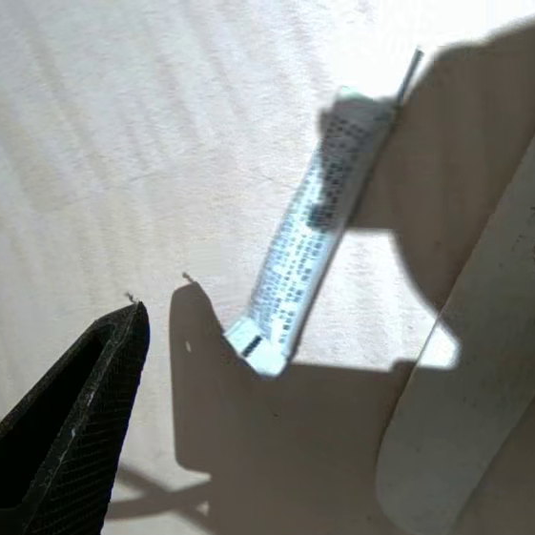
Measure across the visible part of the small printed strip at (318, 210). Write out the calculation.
Physical span ~ 6.2 cm
Edges: (249, 364), (370, 98)
Apparent span = sqrt((370 - 249)**2 + (364 - 98)**2) = 292 px
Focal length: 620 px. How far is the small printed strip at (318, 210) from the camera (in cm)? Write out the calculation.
Depth = focal length * physical span / apparent span = 620 * 6.2 / 292 = 13.2 cm
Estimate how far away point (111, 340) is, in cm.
11.1
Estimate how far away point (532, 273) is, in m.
0.118
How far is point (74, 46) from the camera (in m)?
0.130
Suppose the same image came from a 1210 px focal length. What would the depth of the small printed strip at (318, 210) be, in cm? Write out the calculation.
Depth = focal length * physical span / apparent span = 1210 * 6.2 / 292 = 25.7 cm
